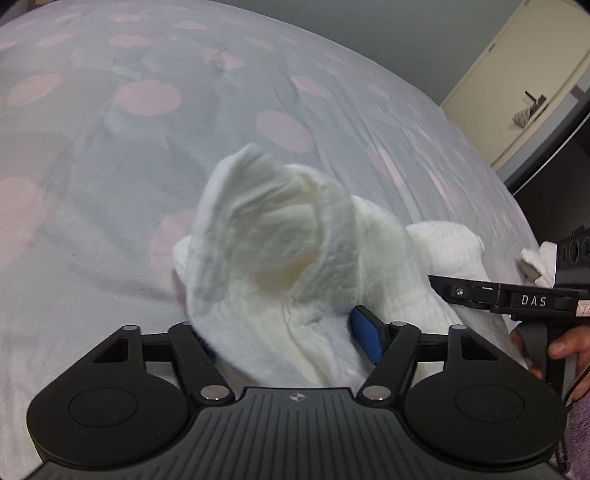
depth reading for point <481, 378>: 5.4 centimetres.
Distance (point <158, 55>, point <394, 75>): 99.3 centimetres.
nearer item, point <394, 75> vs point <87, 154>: Point <87, 154>.
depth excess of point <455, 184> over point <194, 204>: 26.5 centimetres.
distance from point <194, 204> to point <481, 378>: 16.9 centimetres.
